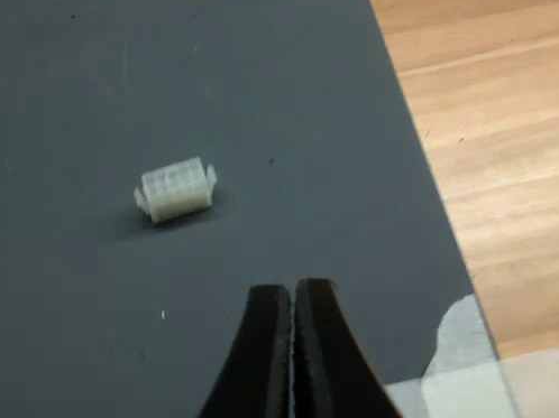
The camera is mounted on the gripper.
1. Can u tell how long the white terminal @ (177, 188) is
Roughly 3.2 cm at its longest.
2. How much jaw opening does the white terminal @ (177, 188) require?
Probably around 1.9 cm.
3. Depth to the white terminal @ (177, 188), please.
It's 24.9 cm away.
